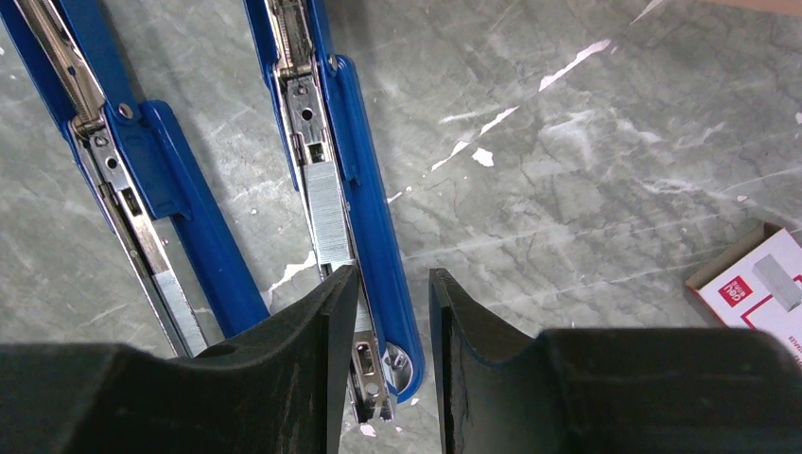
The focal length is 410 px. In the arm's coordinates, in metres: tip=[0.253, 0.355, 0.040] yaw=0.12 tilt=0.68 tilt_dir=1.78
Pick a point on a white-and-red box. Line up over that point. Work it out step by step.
White-and-red box: at (747, 284)
Spot straight below the gripper: (397, 262)
Error right in the image ≈ 0.139 m
Error up in the image ≈ -0.008 m
Image right, in the arm's axes = (cos(yaw), sin(yaw)) = (cos(0.12), sin(0.12)) = (0.993, 0.120)
Image up, in the arm's axes = (-sin(yaw), cos(yaw)) = (-0.120, 0.993)
Move = error right · image right + error up · image up = 0.139 · (0.993, 0.120) + (-0.008) · (-0.120, 0.993) = (0.139, 0.009) m
Target = tip + move = (0.253, 0.355) + (0.139, 0.009) = (0.392, 0.364) m
Length of the move = √(0.139² + 0.009²) = 0.139 m
Lined up already (within 0.02 m)? 0.139 ≥ 0.02, so no
